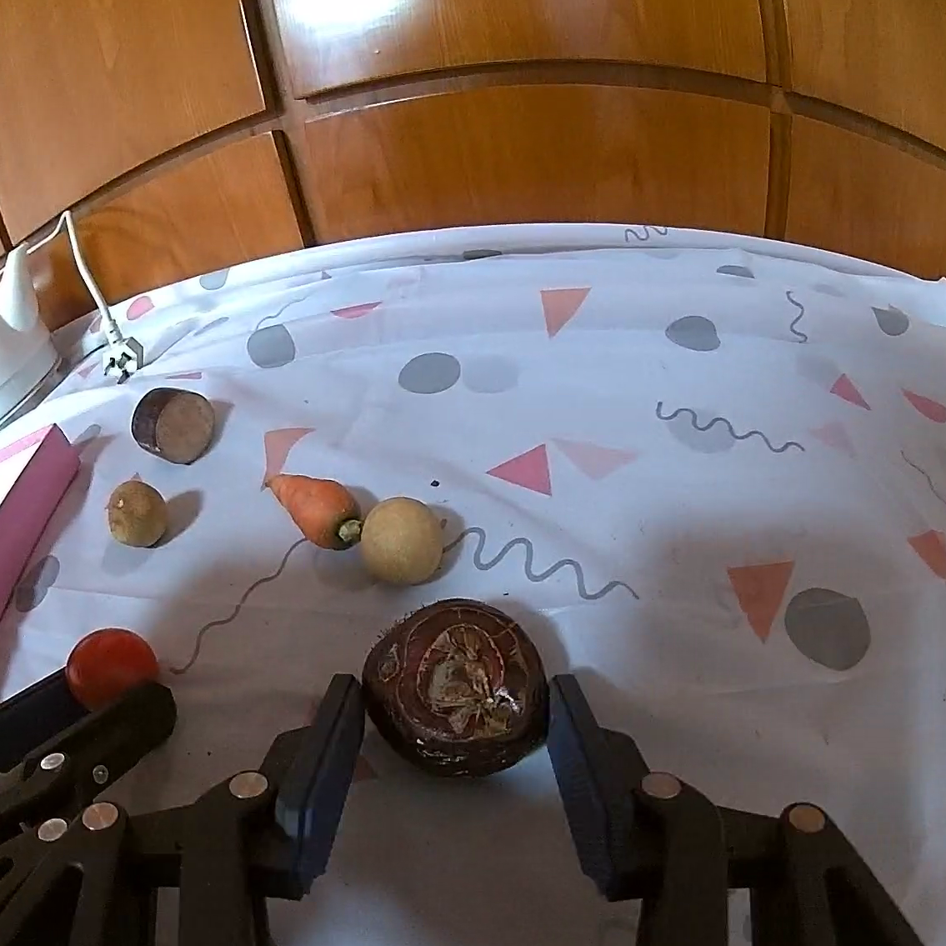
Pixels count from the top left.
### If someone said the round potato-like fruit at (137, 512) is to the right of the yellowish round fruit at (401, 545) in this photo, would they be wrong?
Yes.

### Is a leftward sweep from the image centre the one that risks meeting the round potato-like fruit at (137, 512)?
Yes.

